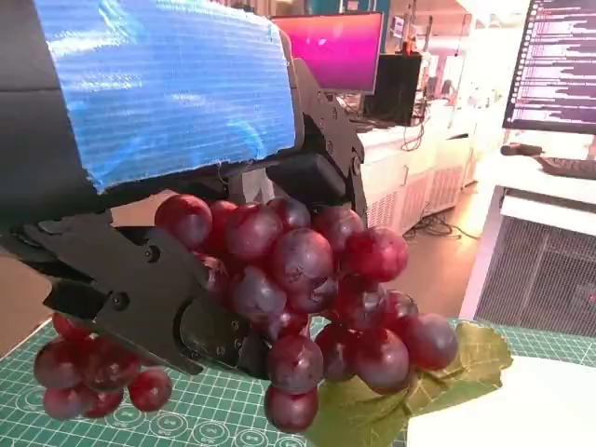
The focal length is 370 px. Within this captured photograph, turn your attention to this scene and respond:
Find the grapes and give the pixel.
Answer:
(299, 299)

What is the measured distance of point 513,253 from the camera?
1.41 m

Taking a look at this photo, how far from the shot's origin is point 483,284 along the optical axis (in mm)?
1436

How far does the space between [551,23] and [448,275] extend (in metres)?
1.41

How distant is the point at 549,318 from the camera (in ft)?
4.63

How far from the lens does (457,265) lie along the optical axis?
88.00 inches

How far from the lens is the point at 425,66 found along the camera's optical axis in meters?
1.93

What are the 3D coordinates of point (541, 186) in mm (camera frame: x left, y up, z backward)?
(-714, 114, -1055)

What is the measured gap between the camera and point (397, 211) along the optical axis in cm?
232.5

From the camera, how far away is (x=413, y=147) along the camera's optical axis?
2.21m

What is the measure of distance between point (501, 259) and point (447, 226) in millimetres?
1500

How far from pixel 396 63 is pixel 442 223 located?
145.2 centimetres

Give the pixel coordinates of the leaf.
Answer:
(419, 382)

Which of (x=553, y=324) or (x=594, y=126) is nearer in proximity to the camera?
(x=594, y=126)

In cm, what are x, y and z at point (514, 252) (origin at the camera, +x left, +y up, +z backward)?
(-84.5, -10.5, -140.6)

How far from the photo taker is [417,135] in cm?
218.0

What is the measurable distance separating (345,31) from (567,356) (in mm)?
1887

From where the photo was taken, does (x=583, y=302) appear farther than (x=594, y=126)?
Yes

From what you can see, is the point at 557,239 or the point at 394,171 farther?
the point at 394,171
